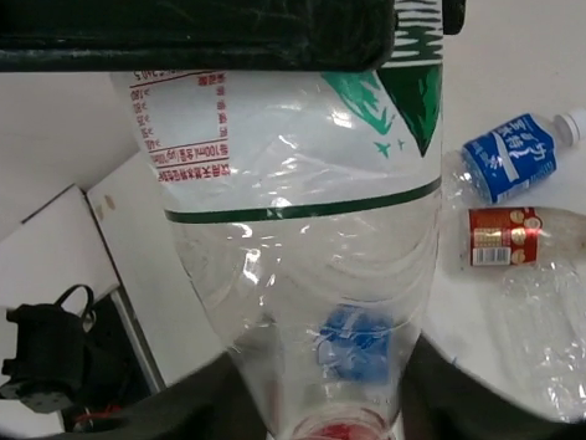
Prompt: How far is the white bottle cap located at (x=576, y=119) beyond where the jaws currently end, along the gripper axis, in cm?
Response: Approximately 30.9 cm

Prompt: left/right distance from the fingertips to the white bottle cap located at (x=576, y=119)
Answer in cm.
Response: 21.2 cm right

